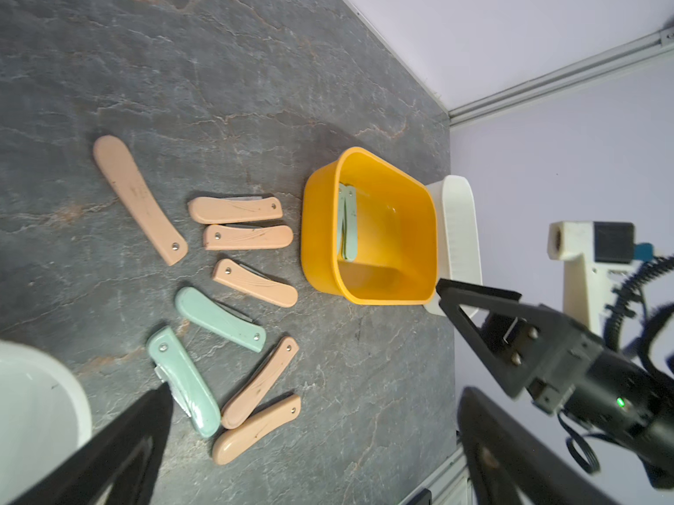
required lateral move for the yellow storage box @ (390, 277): right
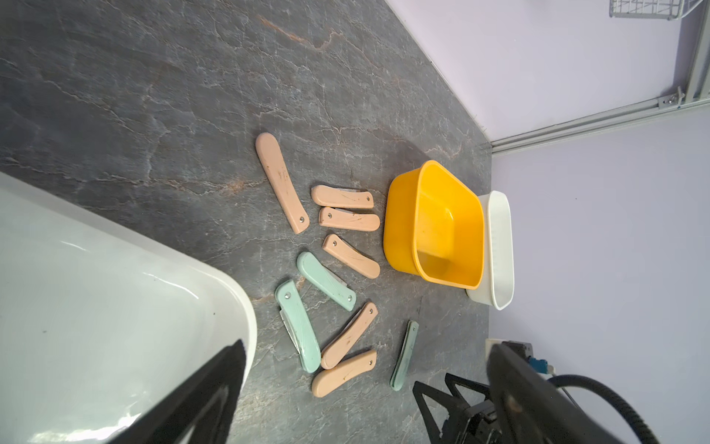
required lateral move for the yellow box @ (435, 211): right
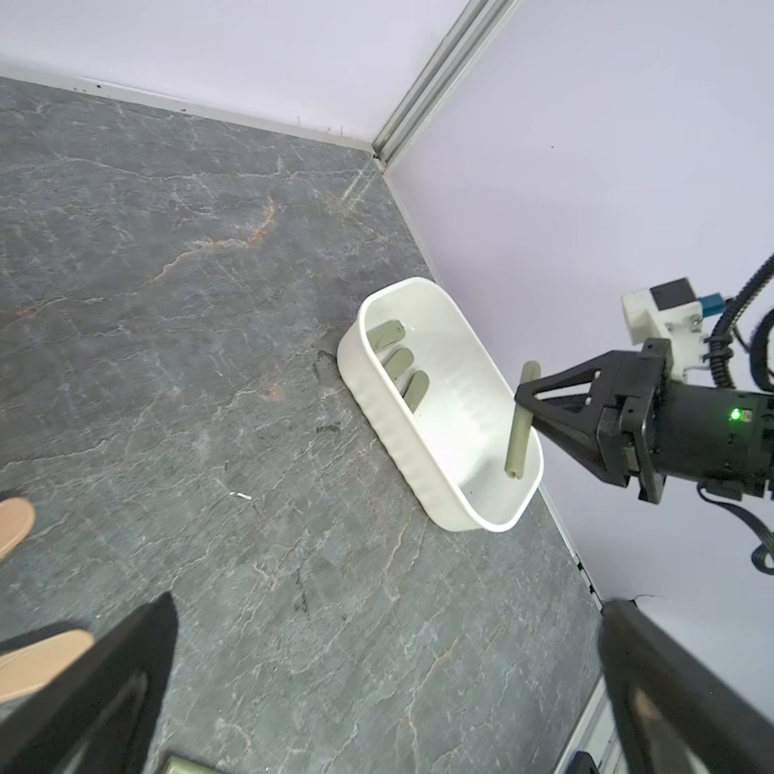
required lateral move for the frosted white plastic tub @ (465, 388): right
